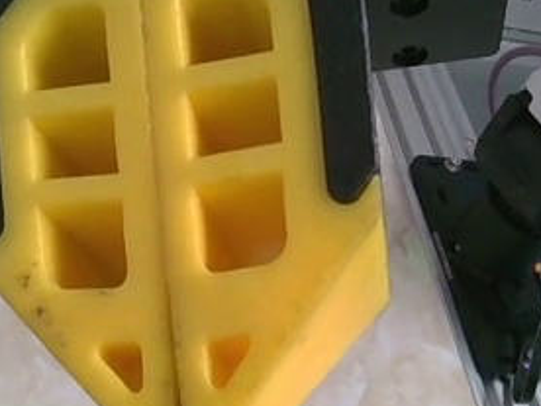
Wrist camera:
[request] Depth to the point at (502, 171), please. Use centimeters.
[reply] around 50.3 cm
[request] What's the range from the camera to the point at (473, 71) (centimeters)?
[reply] around 76.3 cm
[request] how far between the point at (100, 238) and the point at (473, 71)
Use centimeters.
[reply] around 71.4 cm
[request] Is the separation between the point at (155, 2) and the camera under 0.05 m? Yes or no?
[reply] no
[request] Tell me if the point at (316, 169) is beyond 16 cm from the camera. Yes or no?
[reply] no
